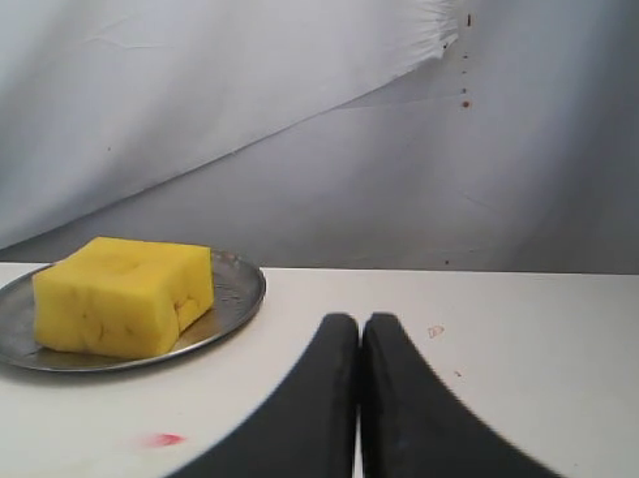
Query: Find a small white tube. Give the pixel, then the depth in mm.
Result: I don't see the small white tube anywhere in the frame.
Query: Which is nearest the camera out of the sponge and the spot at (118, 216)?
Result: the sponge
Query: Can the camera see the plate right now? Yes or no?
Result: yes
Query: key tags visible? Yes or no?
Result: no
